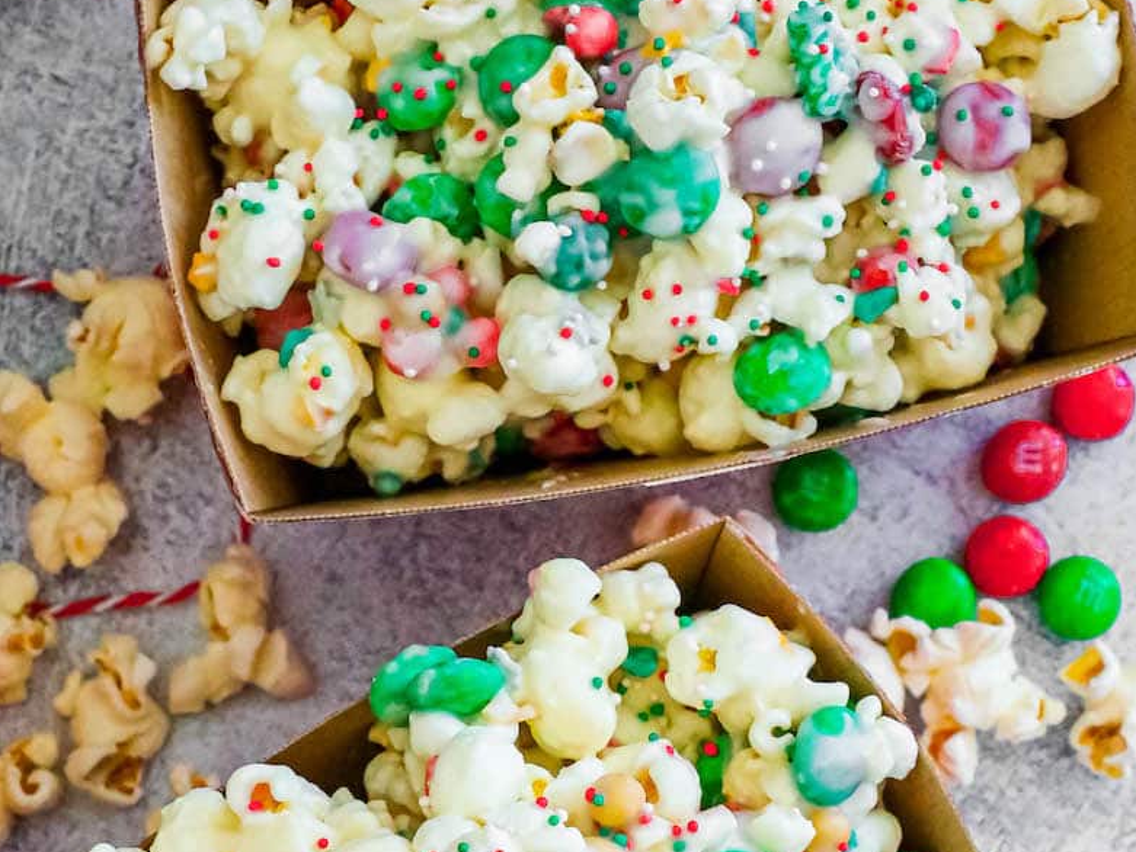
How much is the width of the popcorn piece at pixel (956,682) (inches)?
0.9 inches

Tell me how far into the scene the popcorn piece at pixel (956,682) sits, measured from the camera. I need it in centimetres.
51.1 centimetres

